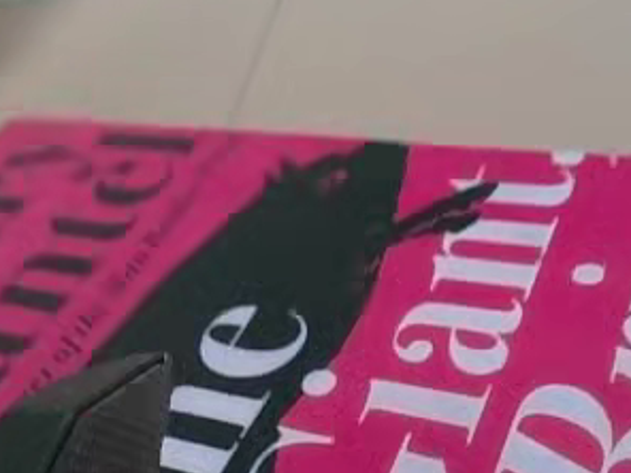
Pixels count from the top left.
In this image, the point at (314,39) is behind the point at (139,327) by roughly 21.7cm.
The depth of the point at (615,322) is 15.5cm.
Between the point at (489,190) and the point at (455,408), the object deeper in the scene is the point at (489,190).
